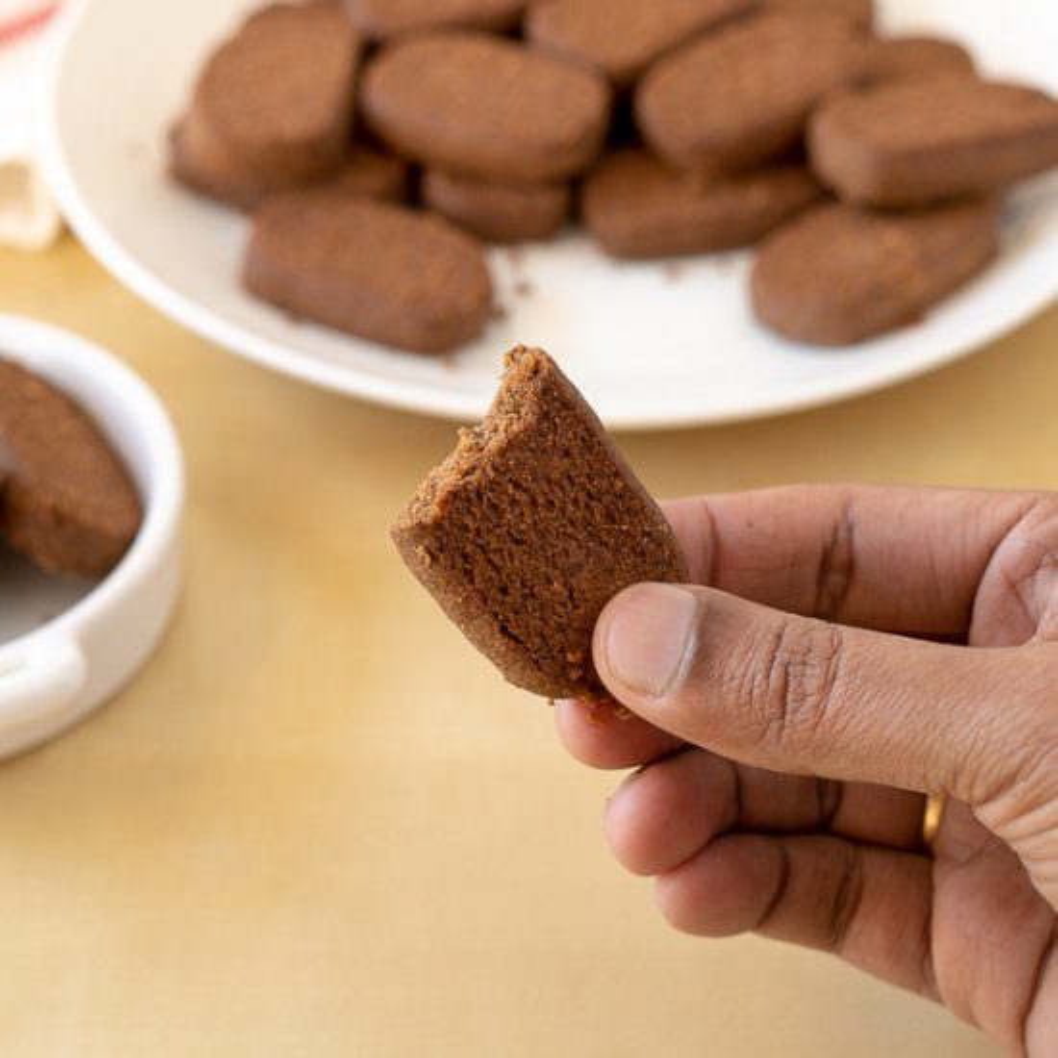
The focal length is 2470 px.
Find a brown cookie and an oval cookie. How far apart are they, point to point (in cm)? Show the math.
Brown cookie: at (535, 529), depth: about 32.1 cm
Oval cookie: at (370, 270), depth: about 48.1 cm
Difference across the image: about 6.0 cm
Depth difference = 48.1 - 32.1 = 16.0 cm
Straight-line distance = sqrt(difference across the image^2 + depth difference^2) = sqrt(6.0^2 + 16.0^2) = 17.1 cm
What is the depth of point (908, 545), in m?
0.381
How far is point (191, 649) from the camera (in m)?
0.435
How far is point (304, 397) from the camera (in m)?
0.486
